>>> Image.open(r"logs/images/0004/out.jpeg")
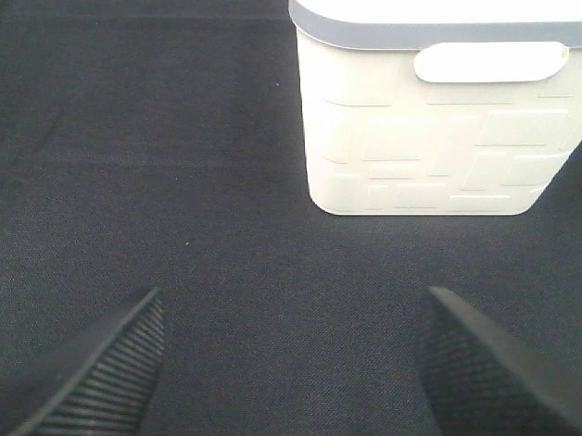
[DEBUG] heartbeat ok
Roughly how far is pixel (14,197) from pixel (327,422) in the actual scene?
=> 35.5 cm
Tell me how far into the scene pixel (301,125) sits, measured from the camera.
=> 51.4 cm
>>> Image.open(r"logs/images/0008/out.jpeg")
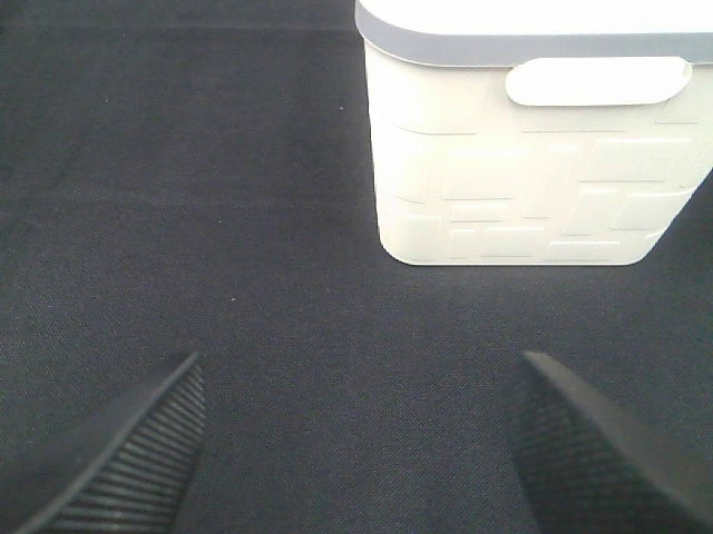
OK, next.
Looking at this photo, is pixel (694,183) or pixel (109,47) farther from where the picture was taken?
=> pixel (109,47)
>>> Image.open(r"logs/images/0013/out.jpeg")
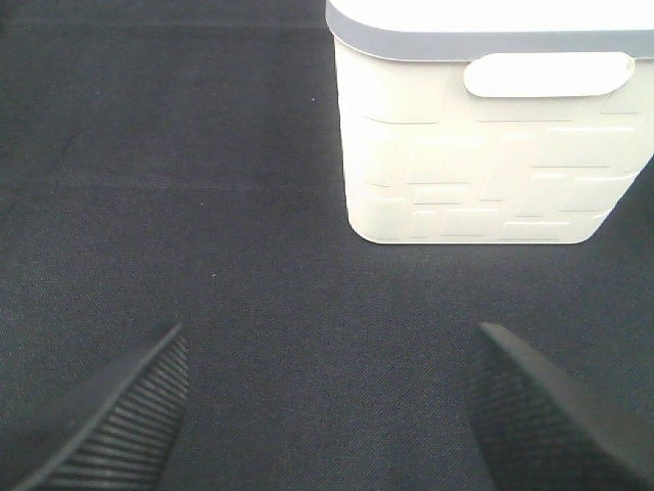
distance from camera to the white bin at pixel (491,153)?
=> 34.1 cm
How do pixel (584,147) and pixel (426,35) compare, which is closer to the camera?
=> pixel (426,35)
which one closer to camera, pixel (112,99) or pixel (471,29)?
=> pixel (471,29)
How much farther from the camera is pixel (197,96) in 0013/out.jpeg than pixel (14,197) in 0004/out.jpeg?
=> 10.7 cm
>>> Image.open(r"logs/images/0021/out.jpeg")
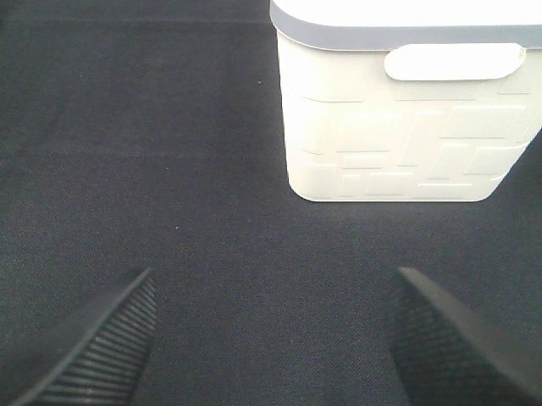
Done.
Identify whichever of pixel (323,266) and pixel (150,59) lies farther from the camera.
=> pixel (150,59)
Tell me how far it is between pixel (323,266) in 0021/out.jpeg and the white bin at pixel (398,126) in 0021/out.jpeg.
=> 14.4 cm
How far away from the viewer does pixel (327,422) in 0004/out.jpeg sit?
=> 33.1 cm
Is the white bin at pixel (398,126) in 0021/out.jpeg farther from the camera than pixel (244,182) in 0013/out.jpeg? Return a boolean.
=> false
